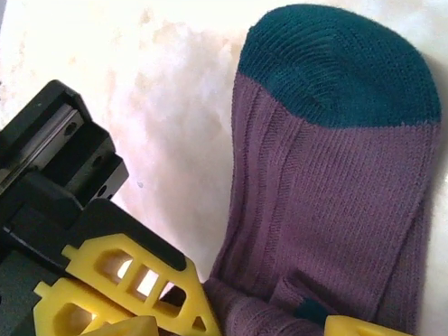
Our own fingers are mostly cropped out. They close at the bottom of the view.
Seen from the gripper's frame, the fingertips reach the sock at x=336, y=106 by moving 3.3cm to the right, 4.8cm up and 5.6cm forward.
